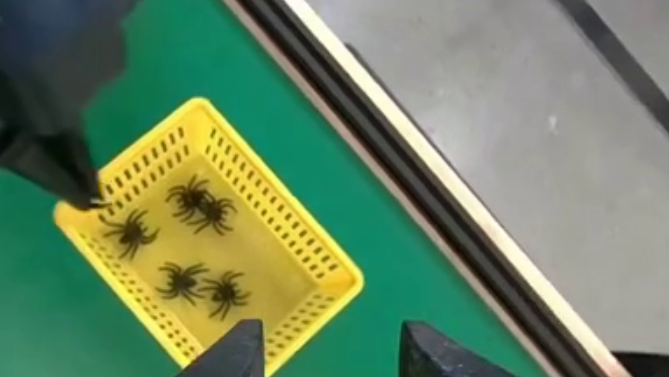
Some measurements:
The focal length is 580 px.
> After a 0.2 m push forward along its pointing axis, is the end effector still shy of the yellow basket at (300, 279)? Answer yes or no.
yes
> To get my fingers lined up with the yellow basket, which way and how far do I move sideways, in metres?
left: 0.006 m
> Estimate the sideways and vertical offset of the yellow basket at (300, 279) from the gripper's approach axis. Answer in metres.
left: 0.006 m, down: 0.095 m
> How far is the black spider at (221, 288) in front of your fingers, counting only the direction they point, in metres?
0.253 m
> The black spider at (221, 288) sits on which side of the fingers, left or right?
left
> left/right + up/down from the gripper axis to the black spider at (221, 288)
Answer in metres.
left: 0.058 m, down: 0.097 m
